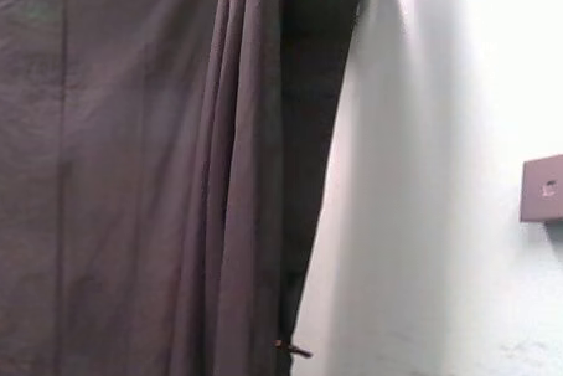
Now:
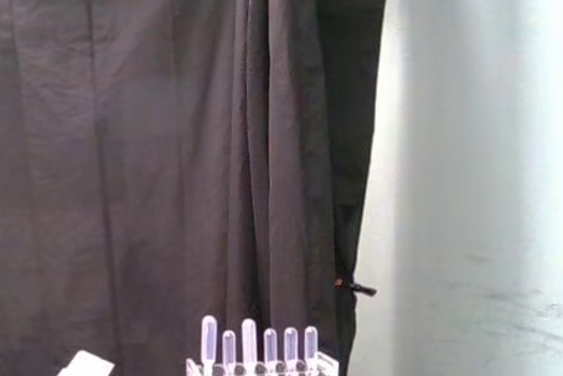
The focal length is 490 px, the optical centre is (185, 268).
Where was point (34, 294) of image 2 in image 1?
out of view
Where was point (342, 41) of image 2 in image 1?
[300, 121]
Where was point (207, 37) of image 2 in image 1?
[176, 99]
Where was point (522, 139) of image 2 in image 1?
[449, 238]
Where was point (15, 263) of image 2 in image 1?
out of view
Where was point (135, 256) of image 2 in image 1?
[84, 299]
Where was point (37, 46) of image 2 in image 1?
[8, 82]
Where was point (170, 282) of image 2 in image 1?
[116, 328]
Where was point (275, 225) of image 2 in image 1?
[226, 290]
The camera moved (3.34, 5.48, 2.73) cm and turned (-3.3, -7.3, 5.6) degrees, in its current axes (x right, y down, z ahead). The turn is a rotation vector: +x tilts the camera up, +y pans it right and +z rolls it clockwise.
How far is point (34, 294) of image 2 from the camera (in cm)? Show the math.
In image 1: out of view, so can't triangulate
Depth by eye ≈ 122.9 cm
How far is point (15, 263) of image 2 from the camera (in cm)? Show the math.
In image 1: out of view, so can't triangulate
Depth by eye ≈ 122.4 cm
